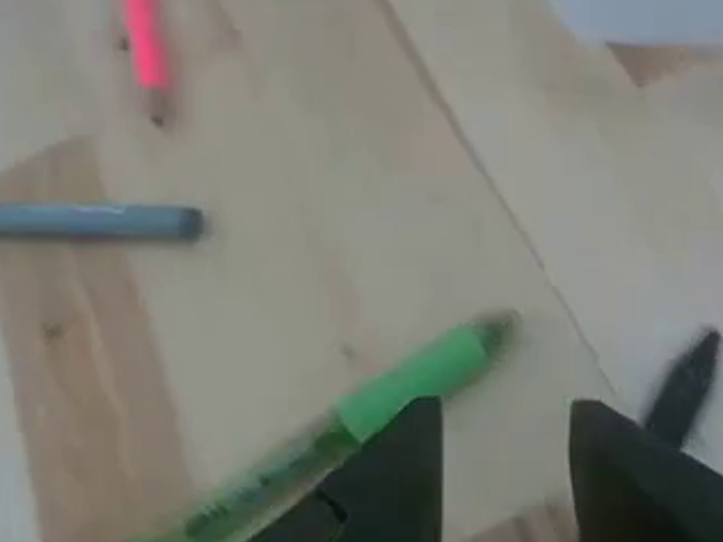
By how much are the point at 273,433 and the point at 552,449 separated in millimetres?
64

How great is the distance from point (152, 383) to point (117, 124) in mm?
82

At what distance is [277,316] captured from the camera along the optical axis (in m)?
0.185

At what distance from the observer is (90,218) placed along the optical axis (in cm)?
20.8

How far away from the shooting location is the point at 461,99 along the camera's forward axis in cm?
19.6

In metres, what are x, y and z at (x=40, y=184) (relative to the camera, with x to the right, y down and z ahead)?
(-0.091, -0.025, 0.225)

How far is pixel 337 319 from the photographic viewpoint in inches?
7.10

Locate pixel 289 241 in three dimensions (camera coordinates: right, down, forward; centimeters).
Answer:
(-1.8, -0.7, 19.3)

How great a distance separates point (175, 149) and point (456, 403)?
0.110 metres

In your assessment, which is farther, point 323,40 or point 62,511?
point 323,40

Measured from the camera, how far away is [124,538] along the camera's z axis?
17.3 centimetres

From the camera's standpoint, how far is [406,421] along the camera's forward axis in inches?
3.75

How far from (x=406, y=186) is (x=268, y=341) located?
2.04 inches

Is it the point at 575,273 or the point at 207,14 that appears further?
the point at 207,14

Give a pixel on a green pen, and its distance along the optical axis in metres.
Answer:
(321, 444), 0.166 metres

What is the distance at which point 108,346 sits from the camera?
7.69 inches

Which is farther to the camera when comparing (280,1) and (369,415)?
(280,1)

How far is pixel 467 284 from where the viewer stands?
0.573 feet

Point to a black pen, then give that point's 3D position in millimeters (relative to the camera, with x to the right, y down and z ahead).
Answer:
(682,387), at (68, 24, 149)
